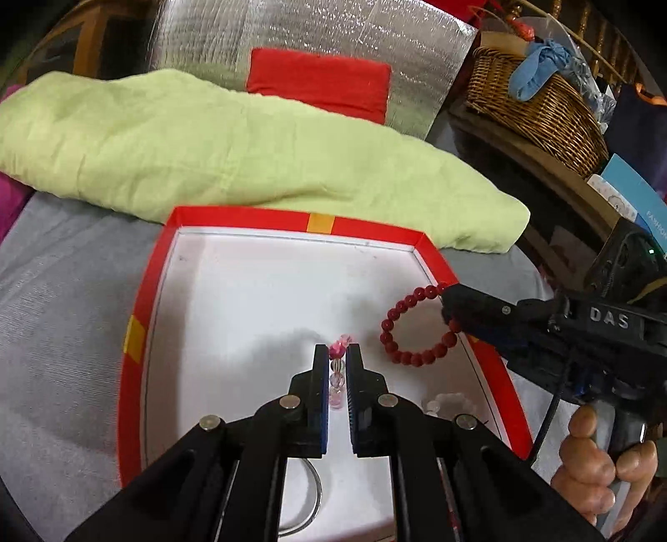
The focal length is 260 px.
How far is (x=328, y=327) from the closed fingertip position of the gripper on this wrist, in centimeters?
5.5

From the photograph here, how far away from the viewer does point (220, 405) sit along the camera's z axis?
12.7cm

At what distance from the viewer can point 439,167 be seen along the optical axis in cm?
33.1

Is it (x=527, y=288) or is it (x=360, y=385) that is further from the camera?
(x=527, y=288)

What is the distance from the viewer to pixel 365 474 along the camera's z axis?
12.2cm

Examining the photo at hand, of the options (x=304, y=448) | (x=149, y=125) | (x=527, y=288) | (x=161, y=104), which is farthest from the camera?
(x=527, y=288)

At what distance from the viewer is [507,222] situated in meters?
0.335

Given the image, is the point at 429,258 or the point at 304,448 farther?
the point at 429,258

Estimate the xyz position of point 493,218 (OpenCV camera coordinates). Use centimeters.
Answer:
(24.5, -10.3, 32.5)

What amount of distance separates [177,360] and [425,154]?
1.297ft

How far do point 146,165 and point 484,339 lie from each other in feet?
0.936

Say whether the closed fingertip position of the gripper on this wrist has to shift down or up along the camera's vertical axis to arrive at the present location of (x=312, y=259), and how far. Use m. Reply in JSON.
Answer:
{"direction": "up", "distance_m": 0.059}

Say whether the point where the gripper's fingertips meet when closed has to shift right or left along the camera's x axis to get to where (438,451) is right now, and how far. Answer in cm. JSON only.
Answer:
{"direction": "right", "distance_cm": 3.5}

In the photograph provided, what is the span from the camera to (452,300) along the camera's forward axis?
5.16 inches

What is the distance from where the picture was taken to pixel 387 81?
0.580 m

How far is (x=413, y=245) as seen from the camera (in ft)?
0.937

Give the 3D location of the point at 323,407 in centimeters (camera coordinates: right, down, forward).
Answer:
(-0.3, 4.1, 8.0)

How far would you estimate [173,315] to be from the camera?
0.154m

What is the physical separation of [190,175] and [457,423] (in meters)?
0.246

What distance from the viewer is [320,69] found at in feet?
1.684

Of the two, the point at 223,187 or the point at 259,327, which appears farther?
the point at 223,187

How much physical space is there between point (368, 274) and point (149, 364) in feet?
0.645

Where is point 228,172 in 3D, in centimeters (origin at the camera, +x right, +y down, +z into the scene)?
(-9.4, -10.2, 20.0)

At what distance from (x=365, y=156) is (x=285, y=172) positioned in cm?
11.6

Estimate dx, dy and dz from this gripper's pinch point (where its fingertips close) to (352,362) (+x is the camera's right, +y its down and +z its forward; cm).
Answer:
(0.8, -0.2, -2.7)

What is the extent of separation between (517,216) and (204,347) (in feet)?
1.525

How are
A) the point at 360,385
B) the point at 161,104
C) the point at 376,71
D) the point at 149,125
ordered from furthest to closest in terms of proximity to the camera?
1. the point at 376,71
2. the point at 161,104
3. the point at 149,125
4. the point at 360,385
